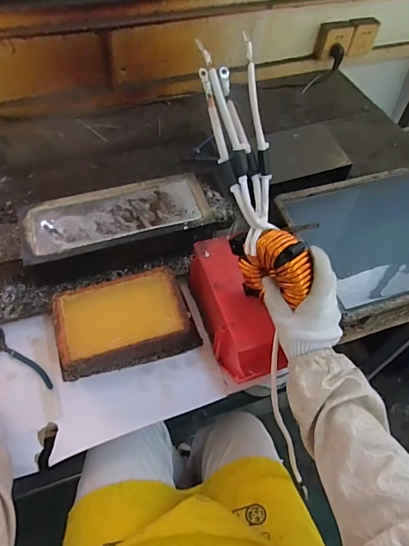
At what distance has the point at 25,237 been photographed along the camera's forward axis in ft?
2.242

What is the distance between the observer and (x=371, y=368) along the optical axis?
4.350 ft

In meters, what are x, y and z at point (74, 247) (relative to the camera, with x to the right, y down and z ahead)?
(-0.226, -0.045, 0.682)

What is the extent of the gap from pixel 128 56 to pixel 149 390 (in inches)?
32.91

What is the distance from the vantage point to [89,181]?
87.2cm

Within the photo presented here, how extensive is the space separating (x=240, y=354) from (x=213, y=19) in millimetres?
884

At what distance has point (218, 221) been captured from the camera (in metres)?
0.730

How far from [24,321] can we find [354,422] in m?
0.545

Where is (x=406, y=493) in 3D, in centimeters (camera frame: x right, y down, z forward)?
(18.3, 19.9, 35.4)

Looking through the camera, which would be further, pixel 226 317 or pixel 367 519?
pixel 226 317

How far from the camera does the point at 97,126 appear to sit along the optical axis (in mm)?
1004

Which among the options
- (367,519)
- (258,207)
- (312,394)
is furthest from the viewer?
(258,207)

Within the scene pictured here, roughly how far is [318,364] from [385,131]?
0.837m

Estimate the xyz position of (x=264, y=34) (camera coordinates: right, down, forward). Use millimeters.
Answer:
(164, -653, 1077)

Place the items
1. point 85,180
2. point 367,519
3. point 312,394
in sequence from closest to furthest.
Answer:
point 367,519, point 312,394, point 85,180

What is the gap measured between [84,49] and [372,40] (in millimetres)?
842

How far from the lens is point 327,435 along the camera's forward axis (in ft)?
1.449

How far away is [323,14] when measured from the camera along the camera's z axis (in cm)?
109.2

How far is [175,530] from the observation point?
52.5 centimetres

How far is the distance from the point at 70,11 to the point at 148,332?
783 mm

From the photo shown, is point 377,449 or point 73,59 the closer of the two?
point 377,449

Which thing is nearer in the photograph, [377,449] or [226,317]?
[377,449]

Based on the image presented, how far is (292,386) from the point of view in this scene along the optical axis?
479 millimetres
